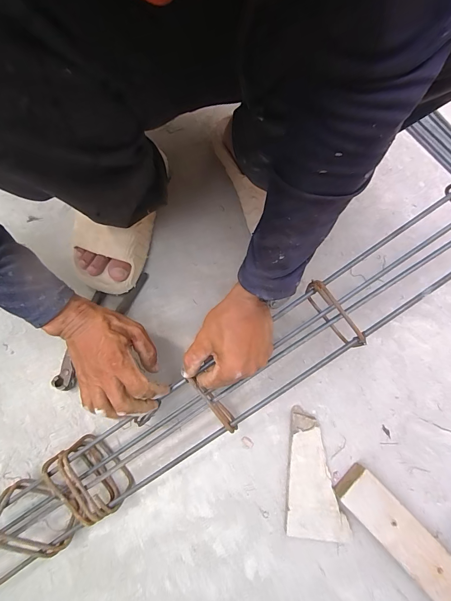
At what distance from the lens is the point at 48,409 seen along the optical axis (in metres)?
0.493

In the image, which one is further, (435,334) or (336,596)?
(435,334)

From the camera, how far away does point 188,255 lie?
0.558m

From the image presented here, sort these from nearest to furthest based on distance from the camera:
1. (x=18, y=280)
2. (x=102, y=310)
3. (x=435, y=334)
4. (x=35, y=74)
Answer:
(x=35, y=74) → (x=18, y=280) → (x=102, y=310) → (x=435, y=334)

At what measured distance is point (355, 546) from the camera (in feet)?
1.466

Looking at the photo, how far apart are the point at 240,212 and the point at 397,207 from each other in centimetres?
28.9

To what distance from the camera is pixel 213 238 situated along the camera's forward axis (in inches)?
22.24

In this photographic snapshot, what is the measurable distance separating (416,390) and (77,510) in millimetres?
520

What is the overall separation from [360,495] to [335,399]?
0.130m

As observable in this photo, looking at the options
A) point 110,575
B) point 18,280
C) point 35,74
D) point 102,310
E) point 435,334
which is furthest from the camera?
point 435,334

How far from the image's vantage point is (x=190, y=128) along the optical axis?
0.619 meters

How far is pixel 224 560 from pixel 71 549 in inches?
8.62

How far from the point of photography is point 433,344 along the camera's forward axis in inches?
20.42

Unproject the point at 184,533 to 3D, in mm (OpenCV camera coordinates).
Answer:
(-59, 336, 453)

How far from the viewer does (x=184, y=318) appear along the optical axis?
538 millimetres

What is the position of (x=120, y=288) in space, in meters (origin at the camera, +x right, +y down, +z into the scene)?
(-0.168, -0.020, 0.503)

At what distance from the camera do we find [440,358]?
512mm

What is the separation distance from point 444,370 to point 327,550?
0.326m

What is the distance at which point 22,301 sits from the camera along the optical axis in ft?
1.155

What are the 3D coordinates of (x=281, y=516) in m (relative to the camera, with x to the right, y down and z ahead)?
(0.081, 0.313, 0.454)

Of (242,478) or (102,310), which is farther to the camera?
(242,478)

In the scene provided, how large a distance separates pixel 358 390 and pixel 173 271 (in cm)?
36.4

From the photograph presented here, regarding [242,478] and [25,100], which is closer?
[25,100]
